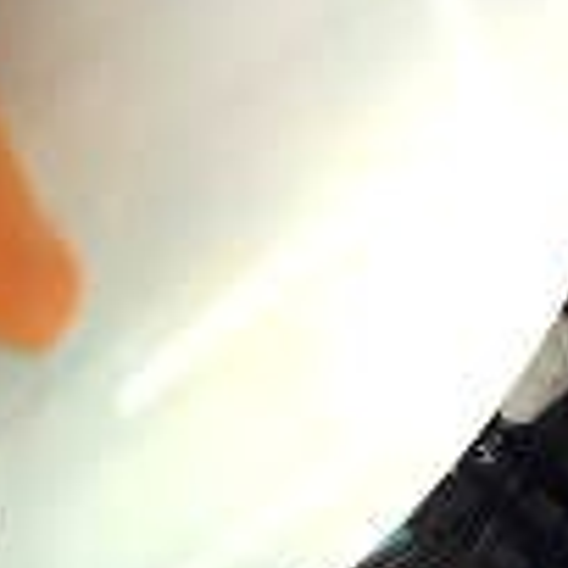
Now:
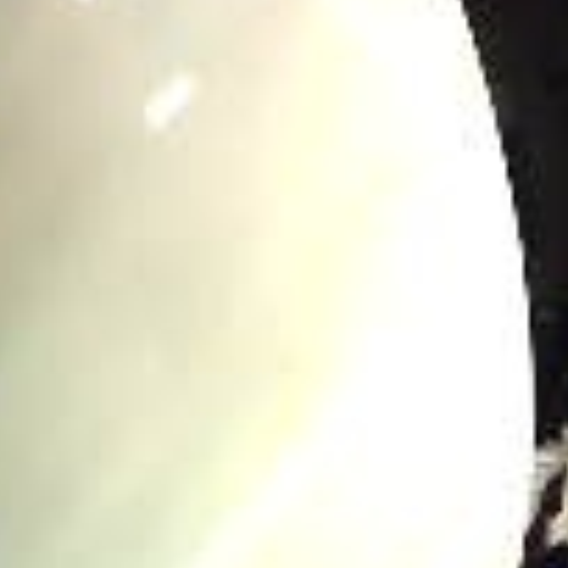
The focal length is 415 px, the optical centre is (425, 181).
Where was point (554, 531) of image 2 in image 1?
hidden
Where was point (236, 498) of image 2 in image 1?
out of view
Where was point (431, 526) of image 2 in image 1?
out of view
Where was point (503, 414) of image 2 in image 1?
out of view
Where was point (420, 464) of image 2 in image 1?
out of view
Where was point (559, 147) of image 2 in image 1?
out of view
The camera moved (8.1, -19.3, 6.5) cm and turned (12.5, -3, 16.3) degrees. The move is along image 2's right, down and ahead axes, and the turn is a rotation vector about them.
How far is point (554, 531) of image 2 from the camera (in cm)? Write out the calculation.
Match in image 1: hidden, so can't triangulate
Depth by eye ≈ 74.8 cm
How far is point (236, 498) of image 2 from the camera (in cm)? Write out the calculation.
Match in image 1: out of view, so can't triangulate
Depth by eye ≈ 8.8 cm
